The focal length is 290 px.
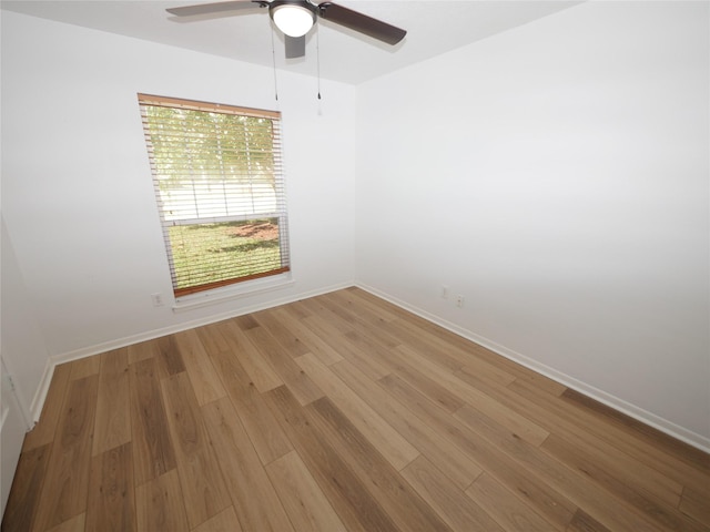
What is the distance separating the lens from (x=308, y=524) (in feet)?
3.90

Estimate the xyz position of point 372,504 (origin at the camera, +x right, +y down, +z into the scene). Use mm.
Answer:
(75, 1042, 1263)

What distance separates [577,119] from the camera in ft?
5.56

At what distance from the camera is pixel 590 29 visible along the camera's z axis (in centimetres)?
158

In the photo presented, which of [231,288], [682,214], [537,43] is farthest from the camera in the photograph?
[231,288]

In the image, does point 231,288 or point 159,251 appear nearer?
point 159,251

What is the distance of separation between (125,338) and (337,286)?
2.11 meters

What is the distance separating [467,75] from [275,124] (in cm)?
170

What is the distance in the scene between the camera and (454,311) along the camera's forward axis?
2.62 meters

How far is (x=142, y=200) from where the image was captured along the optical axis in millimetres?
2238

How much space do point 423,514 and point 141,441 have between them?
57.9 inches

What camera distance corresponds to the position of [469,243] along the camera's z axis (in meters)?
2.39

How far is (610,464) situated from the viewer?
1.45 m

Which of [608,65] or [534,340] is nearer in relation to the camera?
[608,65]

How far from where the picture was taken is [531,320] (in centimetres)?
211

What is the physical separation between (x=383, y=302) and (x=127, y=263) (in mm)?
2380

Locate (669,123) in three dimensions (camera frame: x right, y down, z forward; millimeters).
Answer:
(1545, -700, 1423)

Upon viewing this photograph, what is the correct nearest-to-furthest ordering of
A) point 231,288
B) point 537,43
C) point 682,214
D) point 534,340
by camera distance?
point 682,214 < point 537,43 < point 534,340 < point 231,288

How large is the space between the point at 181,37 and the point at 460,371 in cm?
309

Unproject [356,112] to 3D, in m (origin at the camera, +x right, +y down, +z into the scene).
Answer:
(0.02, -1.70, 3.21)

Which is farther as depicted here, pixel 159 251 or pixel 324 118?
pixel 324 118

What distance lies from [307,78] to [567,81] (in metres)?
2.15

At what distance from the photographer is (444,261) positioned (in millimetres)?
2623
